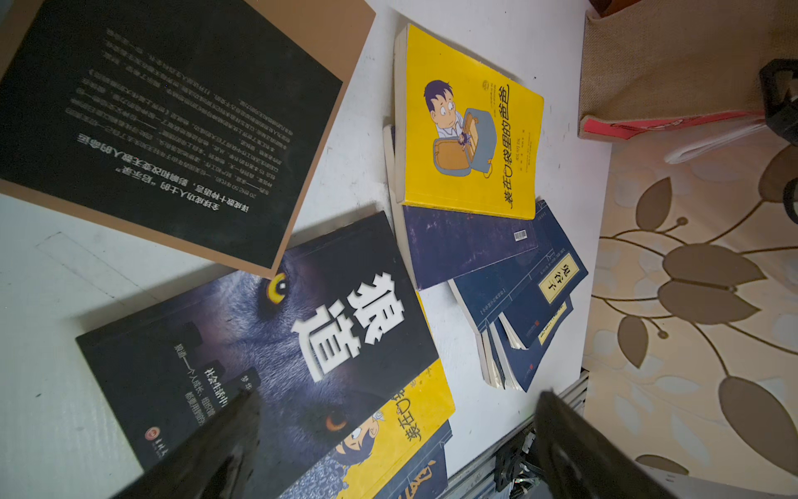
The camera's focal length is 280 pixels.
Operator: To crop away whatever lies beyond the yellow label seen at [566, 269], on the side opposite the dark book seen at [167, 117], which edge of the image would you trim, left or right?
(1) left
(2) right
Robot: 2
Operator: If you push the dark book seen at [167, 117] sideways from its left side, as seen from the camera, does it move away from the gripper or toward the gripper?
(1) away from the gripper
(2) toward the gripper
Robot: 2
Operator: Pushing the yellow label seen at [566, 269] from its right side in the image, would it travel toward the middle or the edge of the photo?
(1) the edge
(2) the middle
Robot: 2
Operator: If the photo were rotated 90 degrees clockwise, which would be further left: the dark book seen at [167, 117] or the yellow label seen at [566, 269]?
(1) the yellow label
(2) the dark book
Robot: 1
